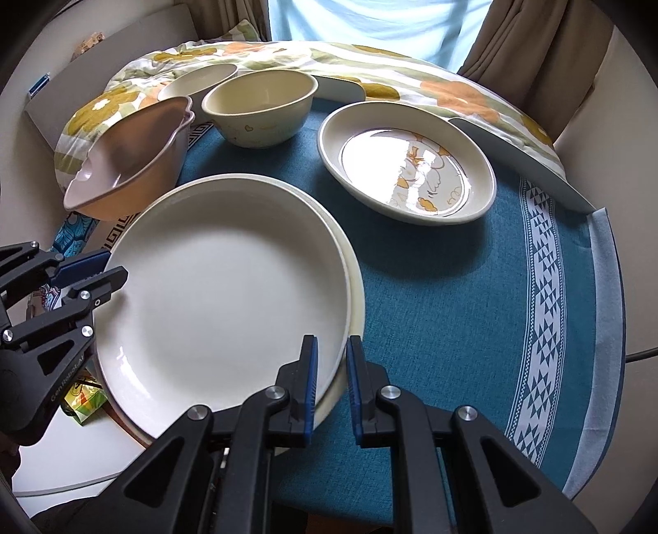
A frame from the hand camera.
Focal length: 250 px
### Give the depth of the blue cloth near column 473, row 308 relative to the camera.
0.167 m

### Can you tell how far the point at column 121, row 230 is from the camera?
0.182 m

### When you look at this photo, can you tell me which of the two, the cream plate near column 356, row 284 or the floral quilt near column 452, row 95, is positioned farther away from the camera that took it?
The floral quilt

